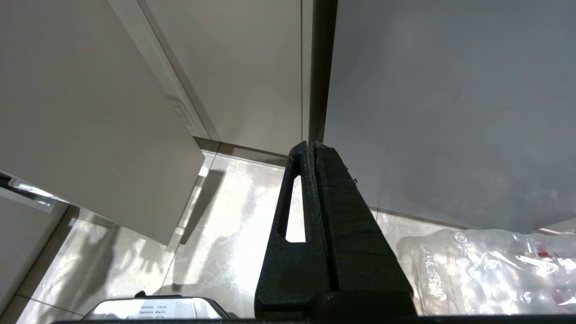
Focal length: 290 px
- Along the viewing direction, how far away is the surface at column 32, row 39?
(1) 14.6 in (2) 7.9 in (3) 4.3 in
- 1
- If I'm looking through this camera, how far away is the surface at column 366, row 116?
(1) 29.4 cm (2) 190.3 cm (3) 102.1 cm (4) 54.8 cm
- 4
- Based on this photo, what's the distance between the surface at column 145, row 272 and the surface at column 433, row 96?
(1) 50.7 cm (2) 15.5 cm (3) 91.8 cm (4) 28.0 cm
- 3
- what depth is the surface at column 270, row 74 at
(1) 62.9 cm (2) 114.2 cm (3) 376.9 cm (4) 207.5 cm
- 1
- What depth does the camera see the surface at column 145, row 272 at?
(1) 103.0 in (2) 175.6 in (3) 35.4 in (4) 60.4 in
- 3
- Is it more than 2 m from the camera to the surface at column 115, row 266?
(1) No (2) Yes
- 1
